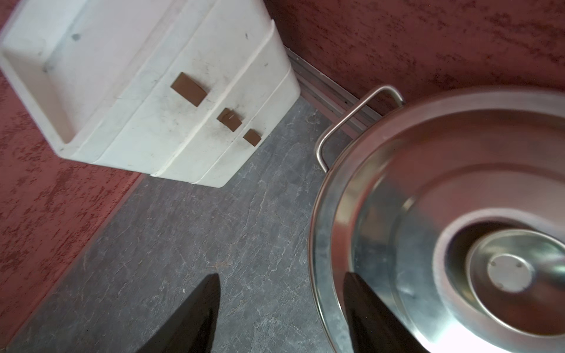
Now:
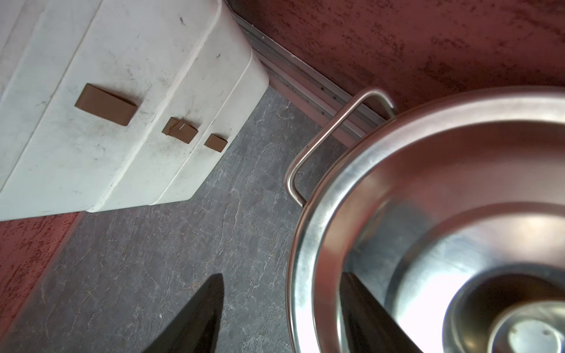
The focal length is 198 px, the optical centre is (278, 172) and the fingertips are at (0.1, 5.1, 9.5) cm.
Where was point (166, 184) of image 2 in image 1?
[209, 166]
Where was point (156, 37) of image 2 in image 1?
[228, 45]
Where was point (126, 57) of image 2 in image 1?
[207, 57]
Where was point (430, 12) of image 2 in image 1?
[434, 34]
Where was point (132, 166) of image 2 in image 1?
[191, 143]
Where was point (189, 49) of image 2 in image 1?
[247, 57]
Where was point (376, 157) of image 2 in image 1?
[389, 133]
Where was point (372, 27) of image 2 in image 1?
[390, 47]
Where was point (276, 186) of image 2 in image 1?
[299, 180]
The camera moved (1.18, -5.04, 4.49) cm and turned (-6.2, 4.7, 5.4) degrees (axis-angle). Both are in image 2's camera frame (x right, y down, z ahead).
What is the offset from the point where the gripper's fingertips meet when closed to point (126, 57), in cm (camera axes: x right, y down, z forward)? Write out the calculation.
Same point in image 1: (207, 57)
Lens distortion: small
Corrected for the turn = (207, 57) rotated by (6.2, -4.7, -5.4) degrees = (169, 30)
Shift in x = 169 - 126 = 43 px
Pixels from centre = 169 - 278 = -109 px
Depth = (focal length * move right - pixels from centre * move ahead) / shift = (198 * 1.18 - (-109) * 4.49) / 43 = (233.64 - (-489.41)) / 43 = 723.05 / 43 = 16.8 cm
Right of the camera ≈ -12.9 cm
Down from the camera ≈ -9.1 cm
Offset = (right, down, depth) - fingertips = (-12.9, -9.1, 16.8) - (0.1, 5.1, 9.5) = (-13.0, -14.2, 7.3) cm
Between the fingers? no
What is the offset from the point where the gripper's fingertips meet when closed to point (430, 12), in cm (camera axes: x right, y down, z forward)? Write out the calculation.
Same point in image 1: (434, 34)
Lens distortion: small
Corrected for the turn = (434, 34) rotated by (6.2, -4.7, -5.4) degrees = (407, -5)
Shift in x = 407 - 430 = -23 px
Pixels from centre = 407 - 278 = 129 px
Depth = (focal length * move right - pixels from centre * move ahead) / shift = (198 * 1.18 - 129 * 4.49) / (-23) = (233.64 - 579.21) / (-23) = -345.57 / (-23) = 15.0 cm
Right of the camera ≈ 11.6 cm
Down from the camera ≈ -11.4 cm
Offset = (right, down, depth) - fingertips = (11.6, -11.4, 15.0) - (0.1, 5.1, 9.5) = (11.5, -16.5, 5.5) cm
Between the fingers? no
